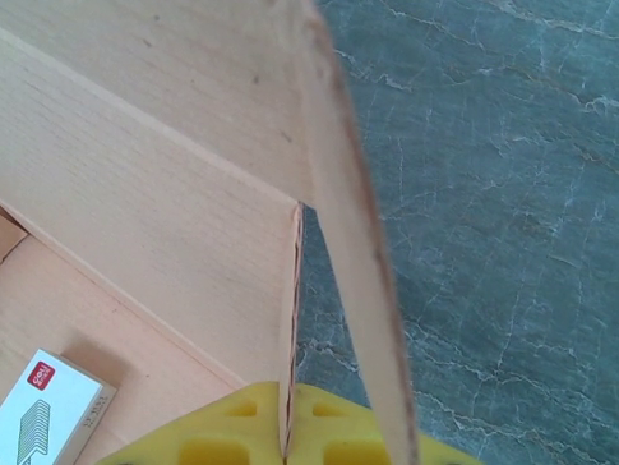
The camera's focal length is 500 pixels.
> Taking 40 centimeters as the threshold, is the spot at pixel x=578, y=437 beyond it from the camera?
No.
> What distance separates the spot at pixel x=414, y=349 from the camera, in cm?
19.4 centimeters.
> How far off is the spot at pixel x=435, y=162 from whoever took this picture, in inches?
8.7 inches.
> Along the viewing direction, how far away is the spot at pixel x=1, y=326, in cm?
20.5 centimeters.
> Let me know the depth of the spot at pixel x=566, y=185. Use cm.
21.5 centimeters.
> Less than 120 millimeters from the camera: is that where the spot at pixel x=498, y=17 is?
No.
